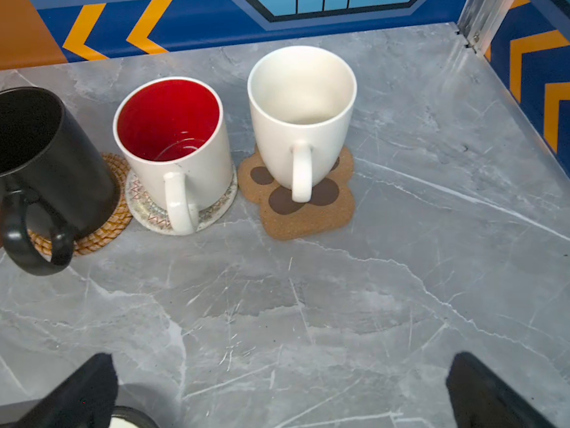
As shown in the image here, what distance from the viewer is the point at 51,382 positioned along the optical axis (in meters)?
0.26

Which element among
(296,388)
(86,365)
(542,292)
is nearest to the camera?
(86,365)

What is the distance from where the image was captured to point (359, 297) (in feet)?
0.92

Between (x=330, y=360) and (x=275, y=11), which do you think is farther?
(x=275, y=11)

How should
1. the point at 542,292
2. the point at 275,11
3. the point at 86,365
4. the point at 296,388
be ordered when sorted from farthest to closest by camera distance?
the point at 275,11, the point at 542,292, the point at 296,388, the point at 86,365

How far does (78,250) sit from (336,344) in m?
0.23

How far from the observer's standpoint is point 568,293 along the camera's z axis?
281mm

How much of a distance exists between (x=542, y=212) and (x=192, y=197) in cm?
32.5

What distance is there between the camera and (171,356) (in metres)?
0.26

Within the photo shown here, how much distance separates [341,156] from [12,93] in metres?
0.28

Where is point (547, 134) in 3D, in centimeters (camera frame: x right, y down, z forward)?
(33.1, -9.5, 40.7)

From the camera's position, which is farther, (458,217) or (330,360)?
(458,217)

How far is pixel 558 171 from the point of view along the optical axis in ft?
1.28

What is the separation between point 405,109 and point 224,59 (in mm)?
235

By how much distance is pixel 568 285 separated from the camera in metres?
0.28

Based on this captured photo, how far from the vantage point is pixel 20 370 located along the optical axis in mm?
260

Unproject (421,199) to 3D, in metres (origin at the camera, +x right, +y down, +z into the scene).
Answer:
(0.133, -0.014, 0.321)

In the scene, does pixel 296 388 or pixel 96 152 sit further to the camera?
pixel 96 152

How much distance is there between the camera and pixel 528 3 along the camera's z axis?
0.40m

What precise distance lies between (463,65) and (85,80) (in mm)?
477

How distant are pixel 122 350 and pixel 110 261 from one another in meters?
0.07

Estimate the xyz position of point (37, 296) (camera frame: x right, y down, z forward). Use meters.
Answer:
(-0.208, 0.063, 0.285)

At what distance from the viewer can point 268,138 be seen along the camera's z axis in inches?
9.64
